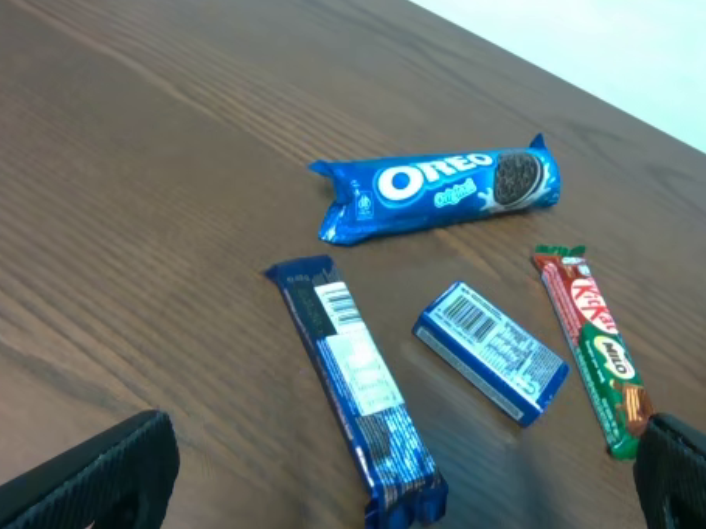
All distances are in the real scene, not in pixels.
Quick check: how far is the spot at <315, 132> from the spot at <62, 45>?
Around 18.6 centimetres
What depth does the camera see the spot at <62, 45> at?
Around 37.3 centimetres
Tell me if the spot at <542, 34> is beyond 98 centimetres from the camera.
No
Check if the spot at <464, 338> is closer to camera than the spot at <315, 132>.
Yes
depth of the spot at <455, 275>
Around 31.0 centimetres
